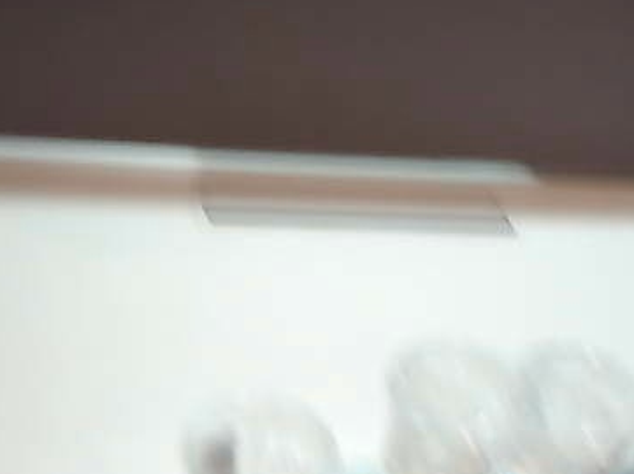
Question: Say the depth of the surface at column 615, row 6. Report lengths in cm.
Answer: In this image, the depth of the surface at column 615, row 6 is roughly 97.2 cm.

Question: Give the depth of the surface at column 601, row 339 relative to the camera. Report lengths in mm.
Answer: Along the camera's viewing axis, the surface at column 601, row 339 is 806 mm out.

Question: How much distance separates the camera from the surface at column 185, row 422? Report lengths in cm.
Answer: The range from the camera to the surface at column 185, row 422 is 63.0 cm.

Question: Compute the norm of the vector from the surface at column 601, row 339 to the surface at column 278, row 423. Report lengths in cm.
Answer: The direct distance between the surface at column 601, row 339 and the surface at column 278, row 423 works out to 43.8 cm.

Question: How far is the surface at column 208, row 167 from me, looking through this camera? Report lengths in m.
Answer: The surface at column 208, row 167 sits 1.013 m from the camera.

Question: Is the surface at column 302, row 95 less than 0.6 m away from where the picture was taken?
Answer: nope

